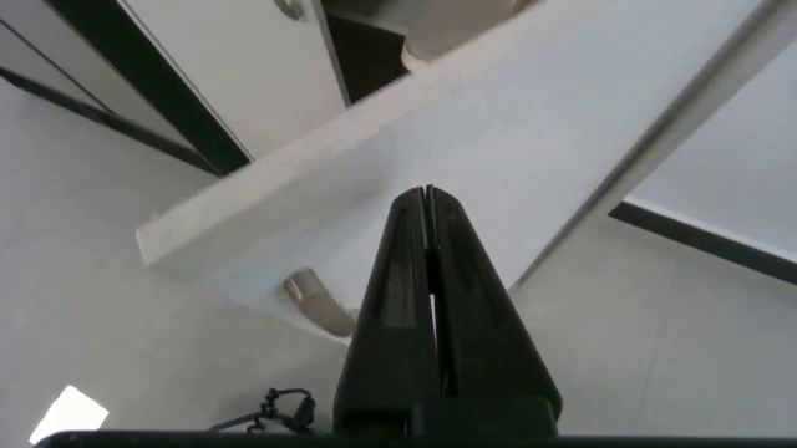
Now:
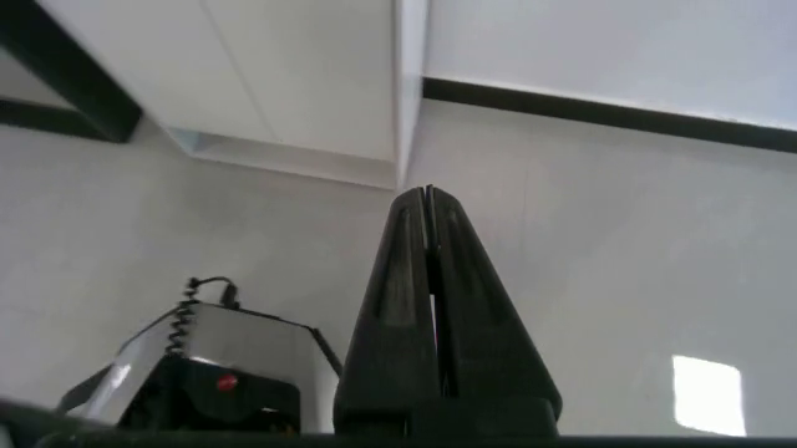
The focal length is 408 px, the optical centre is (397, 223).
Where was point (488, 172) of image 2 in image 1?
[628, 305]
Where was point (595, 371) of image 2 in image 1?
out of view
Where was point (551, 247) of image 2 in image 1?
[693, 422]
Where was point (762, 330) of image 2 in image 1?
out of view
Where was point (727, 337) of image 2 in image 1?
out of view
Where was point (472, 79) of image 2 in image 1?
[636, 198]
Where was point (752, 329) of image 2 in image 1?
out of view
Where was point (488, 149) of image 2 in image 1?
[633, 277]
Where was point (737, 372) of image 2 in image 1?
out of view
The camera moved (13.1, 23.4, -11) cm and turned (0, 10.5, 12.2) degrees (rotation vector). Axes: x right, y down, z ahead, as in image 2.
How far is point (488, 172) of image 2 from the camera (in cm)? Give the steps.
Match in image 1: (628, 305)
Lens distortion: small
Without the rotation = (628, 305) rotated by (0, -10.5, -12.2) degrees = (549, 259)
Shift in y = 259 - 172 = 87 px
Pixels from centre = 259 - 223 = 36 px
Depth = (focal length · move down - pixels from centre · move ahead) / shift = (408 · 23.4 - 36 · (-11)) / 87 = (9547.2 - (-396)) / 87 = 9943.2 / 87 = 114.3 cm
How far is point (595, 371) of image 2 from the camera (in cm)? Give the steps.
Match in image 1: out of view, so can't triangulate
Depth ≈ 94.6 cm
